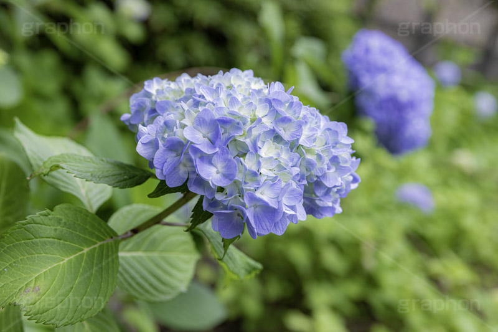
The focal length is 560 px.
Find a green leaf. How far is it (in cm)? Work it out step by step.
Location: (96, 169)
Edges: (44, 162), (151, 175)
Size in pixels = √((151 - 44)² + (175 - 162)²) = 108 px
Actual size ≈ 7.4 cm
Depth = focal length × actual size / size in pixels = 560 × 7.4 / 108 = 38.4 cm
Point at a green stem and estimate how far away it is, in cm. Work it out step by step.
Location: (165, 212)
Edges: (132, 233), (195, 193)
Size in pixels = √((195 - 132)² + (233 - 193)²) = 75 px
Actual size ≈ 5.2 cm
Depth = focal length × actual size / size in pixels = 560 × 5.2 / 75 = 38.8 cm
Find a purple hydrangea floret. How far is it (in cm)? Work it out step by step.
Location: (244, 149)
Edges: (131, 106), (349, 190)
Size in pixels = √((349 - 131)² + (190 - 106)²) = 234 px
Actual size ≈ 14.6 cm
Depth = focal length × actual size / size in pixels = 560 × 14.6 / 234 = 34.9 cm
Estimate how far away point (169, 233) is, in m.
0.508
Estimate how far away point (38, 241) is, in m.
0.352
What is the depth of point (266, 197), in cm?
33.6
